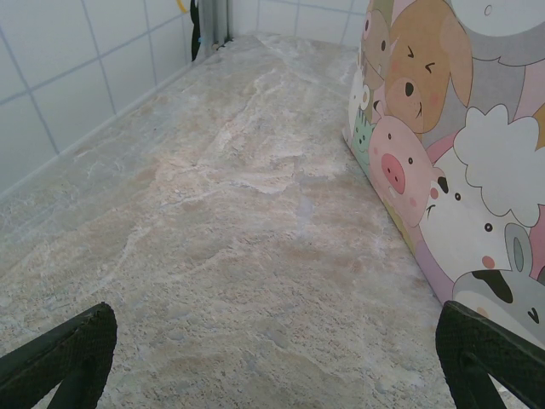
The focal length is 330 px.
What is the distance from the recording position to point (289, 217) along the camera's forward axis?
0.693ft

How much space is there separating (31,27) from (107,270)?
21.7 centimetres

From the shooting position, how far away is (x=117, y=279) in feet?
0.560

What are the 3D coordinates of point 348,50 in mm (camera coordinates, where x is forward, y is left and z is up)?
(456, -106, 213)

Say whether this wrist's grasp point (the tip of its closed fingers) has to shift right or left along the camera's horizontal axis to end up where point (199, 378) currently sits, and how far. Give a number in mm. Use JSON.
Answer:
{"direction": "left", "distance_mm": 31}

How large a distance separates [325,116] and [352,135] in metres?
0.067

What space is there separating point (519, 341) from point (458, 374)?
2.2 centimetres

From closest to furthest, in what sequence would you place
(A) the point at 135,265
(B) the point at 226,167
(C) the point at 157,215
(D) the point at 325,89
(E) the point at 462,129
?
1. (E) the point at 462,129
2. (A) the point at 135,265
3. (C) the point at 157,215
4. (B) the point at 226,167
5. (D) the point at 325,89

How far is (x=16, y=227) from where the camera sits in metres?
0.192

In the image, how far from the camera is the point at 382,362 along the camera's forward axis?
0.147 m

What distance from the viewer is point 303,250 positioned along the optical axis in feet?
0.629

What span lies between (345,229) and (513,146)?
0.342 ft

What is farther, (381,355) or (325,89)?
(325,89)

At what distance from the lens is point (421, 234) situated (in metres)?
0.177

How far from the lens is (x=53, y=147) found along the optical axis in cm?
30.3

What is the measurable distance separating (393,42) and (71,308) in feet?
0.697

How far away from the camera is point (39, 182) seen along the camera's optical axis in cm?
22.3

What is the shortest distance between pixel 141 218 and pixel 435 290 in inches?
6.74

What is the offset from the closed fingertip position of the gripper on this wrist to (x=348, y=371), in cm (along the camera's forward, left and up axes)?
(4.8, -3.2, -3.9)

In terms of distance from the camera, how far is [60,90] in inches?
11.68

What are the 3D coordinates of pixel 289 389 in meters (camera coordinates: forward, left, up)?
(0.137, -0.008, -0.076)

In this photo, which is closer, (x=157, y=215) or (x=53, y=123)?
(x=157, y=215)

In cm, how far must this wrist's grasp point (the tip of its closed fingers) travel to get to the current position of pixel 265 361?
6.1

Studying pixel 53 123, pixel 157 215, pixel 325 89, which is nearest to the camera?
pixel 157 215

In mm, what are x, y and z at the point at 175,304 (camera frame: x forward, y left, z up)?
(163, 47, -48)

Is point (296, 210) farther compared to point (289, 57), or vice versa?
point (289, 57)

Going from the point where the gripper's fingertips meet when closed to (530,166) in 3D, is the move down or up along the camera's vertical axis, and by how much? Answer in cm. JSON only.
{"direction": "up", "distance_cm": 4.6}
